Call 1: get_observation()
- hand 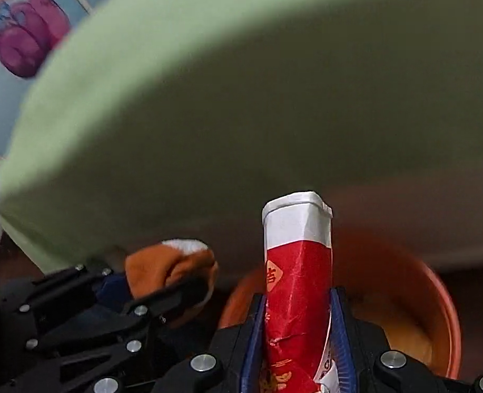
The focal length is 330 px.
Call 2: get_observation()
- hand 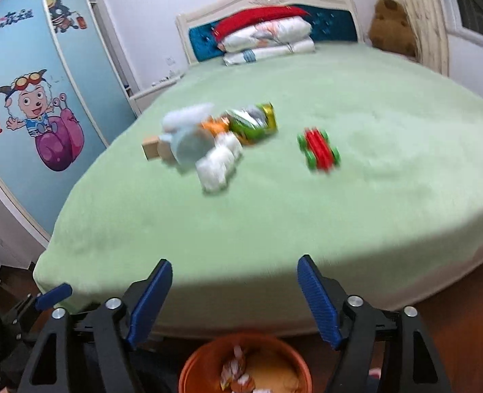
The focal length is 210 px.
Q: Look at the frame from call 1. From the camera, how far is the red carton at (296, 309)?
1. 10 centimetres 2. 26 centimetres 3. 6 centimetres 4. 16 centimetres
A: 1
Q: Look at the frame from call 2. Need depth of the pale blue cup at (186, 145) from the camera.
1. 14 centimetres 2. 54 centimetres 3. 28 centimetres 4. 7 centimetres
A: 3
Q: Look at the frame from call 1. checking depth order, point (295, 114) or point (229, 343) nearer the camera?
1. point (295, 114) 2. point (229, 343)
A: 2
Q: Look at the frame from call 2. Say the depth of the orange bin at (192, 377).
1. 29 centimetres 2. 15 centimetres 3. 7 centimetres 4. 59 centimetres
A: 1
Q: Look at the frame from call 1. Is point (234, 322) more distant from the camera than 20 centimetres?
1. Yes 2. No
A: 1
